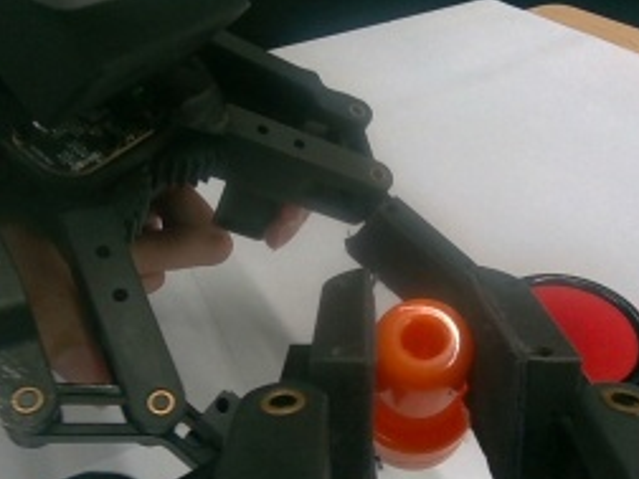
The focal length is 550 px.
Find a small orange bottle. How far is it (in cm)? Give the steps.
Pixel: (422, 333)
Edge pixels: (424, 300), (424, 467)
Apparent span = 467 - 300 = 167 px
Physical span ≈ 3.0 cm
Depth = focal length * physical span / apparent span = 550 * 3.0 / 167 = 9.9 cm
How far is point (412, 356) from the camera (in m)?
0.092
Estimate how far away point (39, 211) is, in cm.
11.4
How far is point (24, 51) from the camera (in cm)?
9.4
